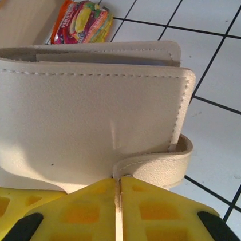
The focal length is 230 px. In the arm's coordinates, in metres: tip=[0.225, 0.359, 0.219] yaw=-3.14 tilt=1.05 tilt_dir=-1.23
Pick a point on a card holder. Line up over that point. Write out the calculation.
Card holder: pixel (86, 110)
Going straight down, the gripper lands at: (212, 212)
Gap right in the picture ≈ 0.007 m, after correcting for the viewing angle (in raw pixels, the point is left of the landing spot)
Gap up in the picture ≈ 0.020 m
Picture right, in the arm's axes = (cos(yaw), sin(yaw)) = (cos(-3.14), sin(-3.14)) = (-1.000, -0.002)
Picture up, in the arm's axes = (-sin(yaw), cos(yaw)) = (0.002, -1.000)
Move = gap right × picture right + gap up × picture up = 0.007 × (-1.000, -0.002) + 0.020 × (0.002, -1.000) = (-0.007, -0.020) m
New position = tip + move = (0.225, 0.359) + (-0.007, -0.020) = (0.218, 0.339) m
Length of the move = √((-0.007)² + (-0.020)²) = 0.021 m
Lined up before the move (within 0.02 m)? 0.021 ≥ 0.02, so no
